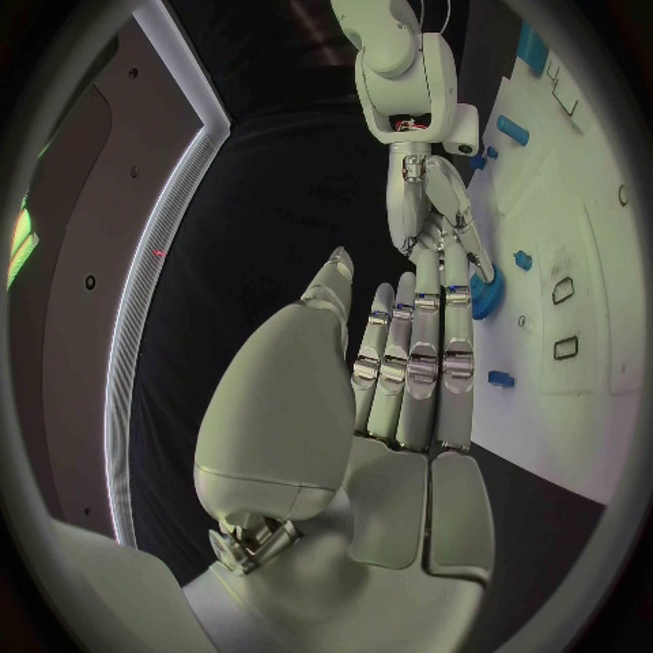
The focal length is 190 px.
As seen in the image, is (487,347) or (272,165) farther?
(272,165)

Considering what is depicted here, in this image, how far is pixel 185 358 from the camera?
2.298 ft

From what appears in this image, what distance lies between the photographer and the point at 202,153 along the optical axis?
863 mm

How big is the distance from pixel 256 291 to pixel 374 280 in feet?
1.496

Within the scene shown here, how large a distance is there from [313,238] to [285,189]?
285 mm

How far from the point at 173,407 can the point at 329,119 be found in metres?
1.493

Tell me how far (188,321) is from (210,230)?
15.57 inches

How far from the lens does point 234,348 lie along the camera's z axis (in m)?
0.667

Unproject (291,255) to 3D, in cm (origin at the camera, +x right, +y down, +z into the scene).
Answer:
(-14.8, -21.6, 69.5)

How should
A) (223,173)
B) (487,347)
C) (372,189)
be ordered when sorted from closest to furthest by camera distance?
(487,347) → (372,189) → (223,173)

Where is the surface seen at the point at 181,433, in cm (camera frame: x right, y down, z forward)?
(-70.1, 41.8, 64.2)

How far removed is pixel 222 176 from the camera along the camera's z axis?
87.0cm

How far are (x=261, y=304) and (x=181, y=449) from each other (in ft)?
2.317

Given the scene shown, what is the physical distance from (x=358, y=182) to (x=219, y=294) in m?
0.722

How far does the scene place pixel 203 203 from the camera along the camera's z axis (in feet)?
2.805

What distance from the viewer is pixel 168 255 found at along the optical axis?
0.841 meters

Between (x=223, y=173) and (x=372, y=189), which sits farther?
(x=223, y=173)

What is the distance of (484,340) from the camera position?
18.5 cm

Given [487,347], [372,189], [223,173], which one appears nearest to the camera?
[487,347]

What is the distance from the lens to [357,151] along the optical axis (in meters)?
0.728

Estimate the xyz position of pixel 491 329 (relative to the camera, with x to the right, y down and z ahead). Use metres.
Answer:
(0.200, 0.006, 0.172)

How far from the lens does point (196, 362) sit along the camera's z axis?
0.688 meters
